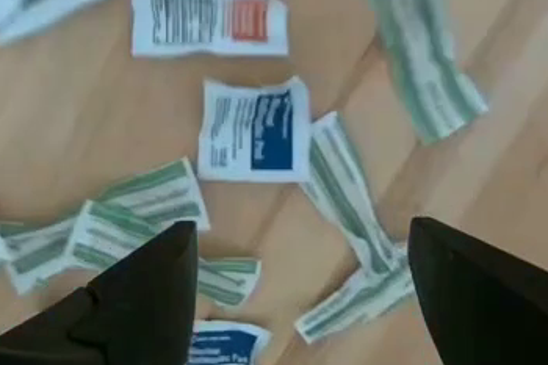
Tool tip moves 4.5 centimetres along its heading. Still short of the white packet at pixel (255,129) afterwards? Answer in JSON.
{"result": true}
